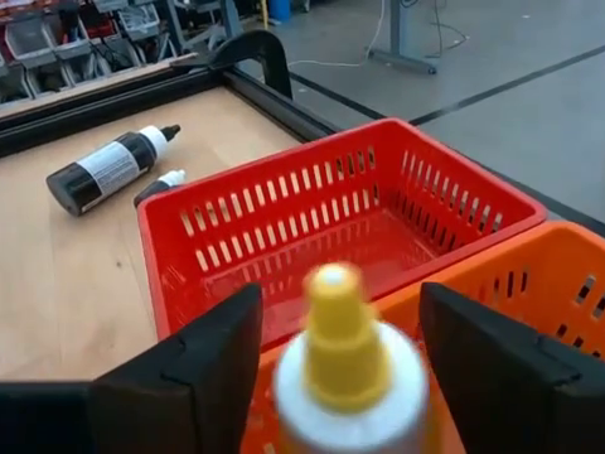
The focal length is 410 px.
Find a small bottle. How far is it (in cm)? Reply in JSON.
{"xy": [95, 175], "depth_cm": 30.4}
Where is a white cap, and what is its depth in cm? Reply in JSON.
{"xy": [149, 131], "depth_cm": 34.4}
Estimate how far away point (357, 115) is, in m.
2.23
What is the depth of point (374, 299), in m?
0.14
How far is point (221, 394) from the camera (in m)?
0.07
